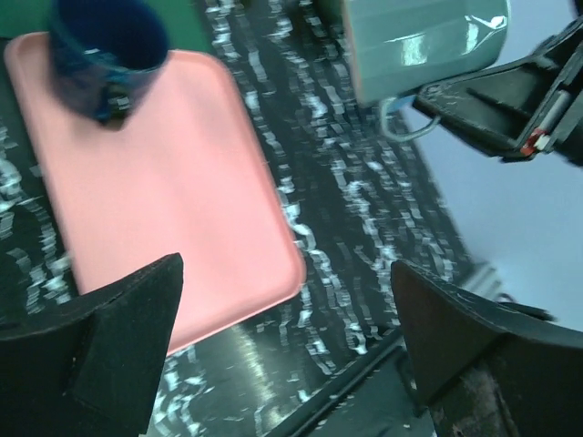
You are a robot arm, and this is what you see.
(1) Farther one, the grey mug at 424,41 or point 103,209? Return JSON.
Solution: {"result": "point 103,209"}
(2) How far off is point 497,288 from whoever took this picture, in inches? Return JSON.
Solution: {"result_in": 28.6}
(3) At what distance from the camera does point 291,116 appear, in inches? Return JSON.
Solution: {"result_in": 20.1}
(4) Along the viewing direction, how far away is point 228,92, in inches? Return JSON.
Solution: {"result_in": 17.3}
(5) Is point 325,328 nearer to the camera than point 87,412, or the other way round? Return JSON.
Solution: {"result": "point 87,412"}
